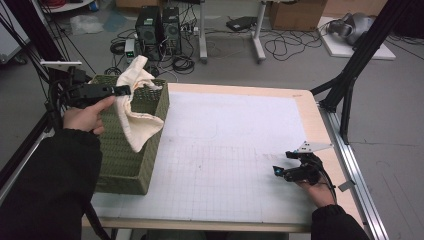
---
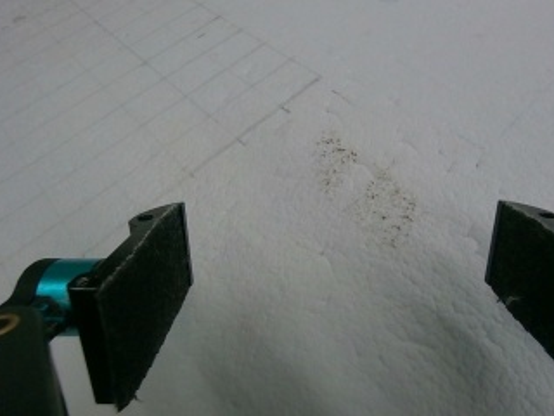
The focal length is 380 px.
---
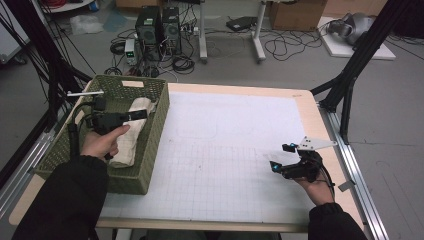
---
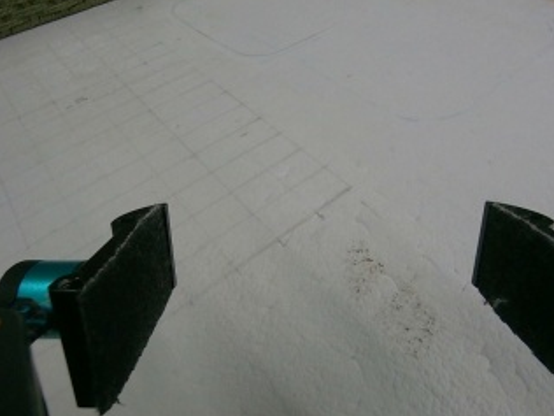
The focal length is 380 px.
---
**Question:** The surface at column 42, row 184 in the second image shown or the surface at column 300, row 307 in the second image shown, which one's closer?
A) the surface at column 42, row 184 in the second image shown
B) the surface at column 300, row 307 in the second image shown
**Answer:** B

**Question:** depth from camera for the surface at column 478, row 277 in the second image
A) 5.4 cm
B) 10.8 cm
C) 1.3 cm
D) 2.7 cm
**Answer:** B

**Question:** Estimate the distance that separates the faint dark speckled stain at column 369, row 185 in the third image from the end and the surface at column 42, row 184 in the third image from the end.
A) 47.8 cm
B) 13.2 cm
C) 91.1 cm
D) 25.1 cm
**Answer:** B

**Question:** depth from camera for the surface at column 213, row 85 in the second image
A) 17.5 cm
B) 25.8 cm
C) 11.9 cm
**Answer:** A

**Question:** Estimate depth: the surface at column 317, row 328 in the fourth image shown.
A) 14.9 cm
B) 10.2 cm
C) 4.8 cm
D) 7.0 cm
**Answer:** A

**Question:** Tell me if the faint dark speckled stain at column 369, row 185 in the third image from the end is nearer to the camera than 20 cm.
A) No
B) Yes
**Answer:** B

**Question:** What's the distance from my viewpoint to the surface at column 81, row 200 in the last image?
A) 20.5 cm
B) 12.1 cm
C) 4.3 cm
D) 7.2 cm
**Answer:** A

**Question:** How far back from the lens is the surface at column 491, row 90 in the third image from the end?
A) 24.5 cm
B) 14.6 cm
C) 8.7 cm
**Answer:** B

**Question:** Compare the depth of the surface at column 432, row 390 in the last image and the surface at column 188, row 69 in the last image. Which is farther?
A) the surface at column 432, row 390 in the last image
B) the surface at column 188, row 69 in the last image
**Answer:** B

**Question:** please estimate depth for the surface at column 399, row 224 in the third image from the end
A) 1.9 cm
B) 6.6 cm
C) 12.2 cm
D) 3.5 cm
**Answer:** C

